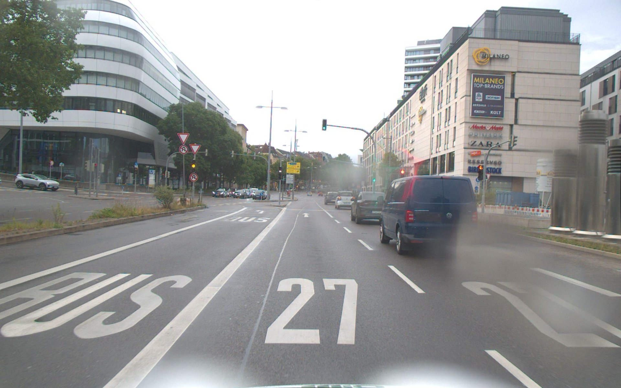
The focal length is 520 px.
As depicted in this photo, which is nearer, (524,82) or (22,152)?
(22,152)

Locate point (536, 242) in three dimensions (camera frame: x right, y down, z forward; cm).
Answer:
(740, 166, 1747)

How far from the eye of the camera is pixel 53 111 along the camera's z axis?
38487mm

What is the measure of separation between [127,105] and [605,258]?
7662cm

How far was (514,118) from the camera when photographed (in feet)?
222

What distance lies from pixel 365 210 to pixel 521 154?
4880 centimetres

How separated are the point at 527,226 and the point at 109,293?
20057 mm

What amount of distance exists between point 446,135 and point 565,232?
58.7 m

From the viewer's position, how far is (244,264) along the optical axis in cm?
1108

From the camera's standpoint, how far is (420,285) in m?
8.85

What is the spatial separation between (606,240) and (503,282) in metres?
8.22

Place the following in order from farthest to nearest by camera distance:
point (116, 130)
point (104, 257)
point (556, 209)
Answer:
point (116, 130) > point (556, 209) > point (104, 257)

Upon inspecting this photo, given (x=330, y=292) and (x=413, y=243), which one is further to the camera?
(x=413, y=243)

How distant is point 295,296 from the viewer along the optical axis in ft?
25.8

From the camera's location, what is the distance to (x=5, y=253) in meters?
11.9

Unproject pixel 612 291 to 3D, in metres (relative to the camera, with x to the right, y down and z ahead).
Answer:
(4.88, 1.58, 8.58)

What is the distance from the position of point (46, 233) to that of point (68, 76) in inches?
1060

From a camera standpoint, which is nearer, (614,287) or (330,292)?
(330,292)

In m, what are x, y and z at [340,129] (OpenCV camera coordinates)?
(2.28, -5.51, 48.93)

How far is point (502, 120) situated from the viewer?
222ft

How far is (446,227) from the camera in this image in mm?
12568

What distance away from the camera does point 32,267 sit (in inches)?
383

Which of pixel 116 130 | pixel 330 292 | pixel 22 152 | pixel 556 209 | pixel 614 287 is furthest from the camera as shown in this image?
pixel 116 130
